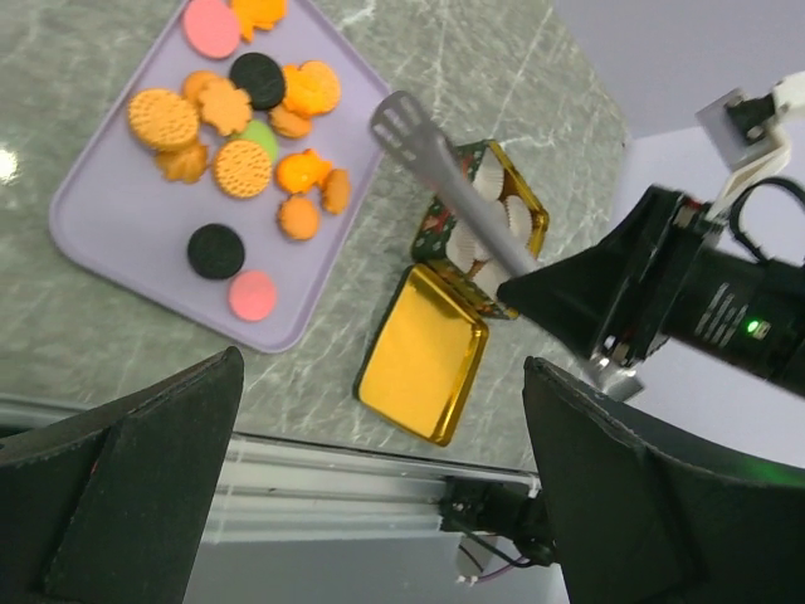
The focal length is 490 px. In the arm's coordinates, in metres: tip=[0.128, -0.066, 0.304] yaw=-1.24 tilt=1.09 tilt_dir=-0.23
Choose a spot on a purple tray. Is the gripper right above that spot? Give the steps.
Purple tray: at (123, 223)
Where the gripper would land: (106, 317)
Error right in the picture ≈ 0.011 m
Error up in the picture ≈ 0.070 m
Picture right, in the arm's axes = (cos(yaw), sin(yaw)) = (cos(-1.24), sin(-1.24)) = (0.325, -0.946)
Picture up, in the arm's axes = (-sin(yaw), cos(yaw)) = (0.946, 0.325)
Move = error right × picture right + error up × picture up = 0.011 × (0.325, -0.946) + 0.070 × (0.946, 0.325) = (0.070, 0.012) m
Target = tip + move = (0.128, -0.066) + (0.070, 0.012) = (0.198, -0.054) m
Length of the move = √(0.070² + 0.012²) = 0.071 m
Lined up (within 0.02 m)? 0.071 ≥ 0.02, so no
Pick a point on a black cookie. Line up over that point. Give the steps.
Black cookie: at (255, 72)
Where the gripper would land: (106, 317)
Error right in the picture ≈ 0.106 m
Error up in the picture ≈ 0.205 m
Picture right, in the arm's axes = (cos(yaw), sin(yaw)) = (cos(-1.24), sin(-1.24)) = (0.325, -0.946)
Picture up, in the arm's axes = (-sin(yaw), cos(yaw)) = (0.946, 0.325)
Move = error right × picture right + error up × picture up = 0.106 × (0.325, -0.946) + 0.205 × (0.946, 0.325) = (0.228, -0.034) m
Target = tip + move = (0.128, -0.066) + (0.228, -0.034) = (0.356, -0.100) m
Length of the move = √(0.228² + (-0.034)²) = 0.231 m
Already lined up (within 0.02 m)? 0.231 ≥ 0.02, so no
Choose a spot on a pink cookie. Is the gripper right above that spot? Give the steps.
Pink cookie: at (210, 24)
Where the gripper would land: (106, 317)
Error right in the picture ≈ 0.071 m
Error up in the picture ≈ 0.234 m
Picture right, in the arm's axes = (cos(yaw), sin(yaw)) = (cos(-1.24), sin(-1.24)) = (0.325, -0.946)
Picture up, in the arm's axes = (-sin(yaw), cos(yaw)) = (0.946, 0.325)
Move = error right × picture right + error up × picture up = 0.071 × (0.325, -0.946) + 0.234 × (0.946, 0.325) = (0.244, 0.009) m
Target = tip + move = (0.128, -0.066) + (0.244, 0.009) = (0.372, -0.057) m
Length of the move = √(0.244² + 0.009²) = 0.244 m
Lined up (within 0.02 m)? 0.244 ≥ 0.02, so no
